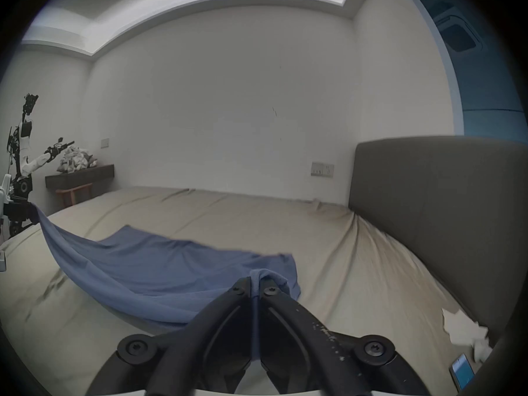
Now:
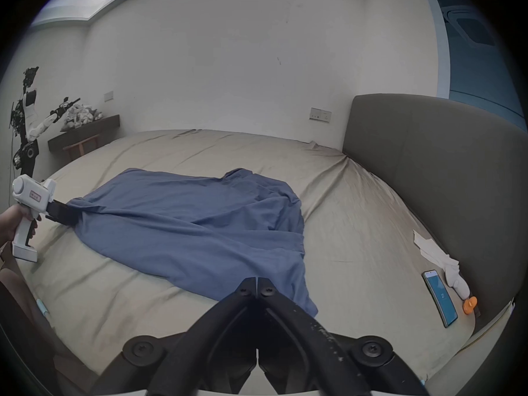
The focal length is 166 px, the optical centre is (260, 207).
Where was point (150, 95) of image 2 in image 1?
[144, 147]
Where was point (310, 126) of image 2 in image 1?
[312, 183]
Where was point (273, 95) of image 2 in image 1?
[270, 151]
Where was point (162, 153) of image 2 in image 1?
[144, 223]
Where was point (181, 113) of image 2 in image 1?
[174, 170]
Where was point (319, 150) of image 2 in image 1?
[324, 211]
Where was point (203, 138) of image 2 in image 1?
[194, 202]
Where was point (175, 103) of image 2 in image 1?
[168, 158]
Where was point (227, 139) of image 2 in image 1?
[220, 204]
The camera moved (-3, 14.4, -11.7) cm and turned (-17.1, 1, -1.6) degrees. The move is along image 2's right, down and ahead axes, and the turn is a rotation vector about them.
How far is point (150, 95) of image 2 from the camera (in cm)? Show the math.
Same point in image 1: (144, 147)
Lens distortion: too large to triangulate
Depth ≈ 108.8 cm
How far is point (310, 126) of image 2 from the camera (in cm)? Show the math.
Same point in image 1: (312, 183)
Lens distortion: too large to triangulate
Depth ≈ 122.4 cm
